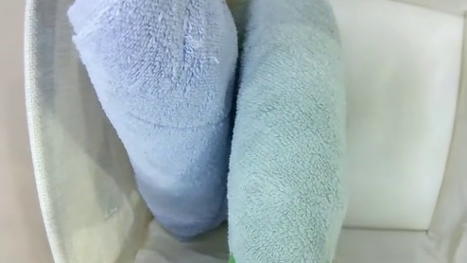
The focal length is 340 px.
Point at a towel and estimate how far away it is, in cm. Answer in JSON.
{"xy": [286, 197], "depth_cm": 12.3}
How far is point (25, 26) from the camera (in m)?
0.117
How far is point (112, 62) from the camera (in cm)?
10.8
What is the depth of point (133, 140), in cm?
15.8
